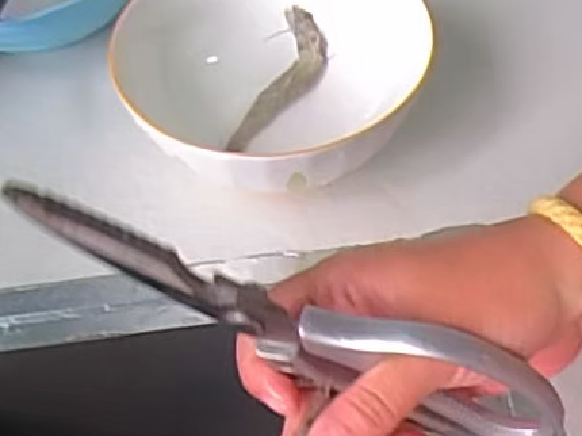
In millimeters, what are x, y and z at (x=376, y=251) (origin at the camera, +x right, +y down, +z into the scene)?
(31, 12, 303)

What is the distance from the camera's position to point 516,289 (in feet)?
0.912

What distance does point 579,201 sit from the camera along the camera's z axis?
296mm

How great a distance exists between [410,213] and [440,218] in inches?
0.78

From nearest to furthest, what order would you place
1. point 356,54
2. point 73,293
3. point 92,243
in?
point 92,243 → point 73,293 → point 356,54

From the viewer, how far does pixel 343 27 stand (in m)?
0.610

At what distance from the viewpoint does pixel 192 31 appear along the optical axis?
60.3 cm

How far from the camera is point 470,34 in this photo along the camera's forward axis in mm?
681

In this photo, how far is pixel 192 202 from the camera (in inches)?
22.73

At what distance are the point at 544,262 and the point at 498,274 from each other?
17 millimetres

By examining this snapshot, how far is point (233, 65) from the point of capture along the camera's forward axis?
2.002ft

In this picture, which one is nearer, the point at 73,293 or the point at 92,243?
the point at 92,243

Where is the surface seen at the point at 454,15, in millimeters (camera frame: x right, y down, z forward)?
(133, -165, 692)

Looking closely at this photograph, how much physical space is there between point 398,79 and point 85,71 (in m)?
0.240

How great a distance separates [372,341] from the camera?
0.272m

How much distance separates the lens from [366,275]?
298 mm

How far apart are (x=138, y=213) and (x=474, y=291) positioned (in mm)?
337

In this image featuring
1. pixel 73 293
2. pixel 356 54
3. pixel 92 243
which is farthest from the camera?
pixel 356 54

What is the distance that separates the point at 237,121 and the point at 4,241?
178mm

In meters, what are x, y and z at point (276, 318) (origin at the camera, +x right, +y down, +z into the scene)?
(-0.005, 0.033, 0.274)

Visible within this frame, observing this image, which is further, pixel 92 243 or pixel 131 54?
pixel 131 54

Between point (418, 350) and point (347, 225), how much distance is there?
28.8 centimetres
